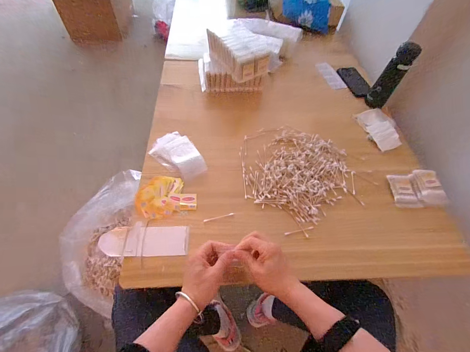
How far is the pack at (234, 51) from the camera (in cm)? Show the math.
Edges: (208, 51), (271, 51)
Real size across the line of sight: about 18.5 cm
Size in the image = 271 - 208 = 63 px
Focal length: about 230 px
Depth = focal length * real size / size in the image = 230 * 18.5 / 63 = 67.5 cm
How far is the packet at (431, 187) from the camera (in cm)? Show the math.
Edges: (419, 169), (436, 206)
Real size across the line of sight: about 9.9 cm
Size in the image = sqrt((436 - 419)^2 + (206 - 169)^2) = 41 px
Depth = focal length * real size / size in the image = 230 * 9.9 / 41 = 55.5 cm
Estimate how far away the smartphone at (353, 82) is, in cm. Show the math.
Edges: (339, 68), (364, 98)
Real size across the line of sight: about 13.4 cm
Size in the image = sqrt((364 - 339)^2 + (98 - 68)^2) = 39 px
Depth = focal length * real size / size in the image = 230 * 13.4 / 39 = 79.0 cm
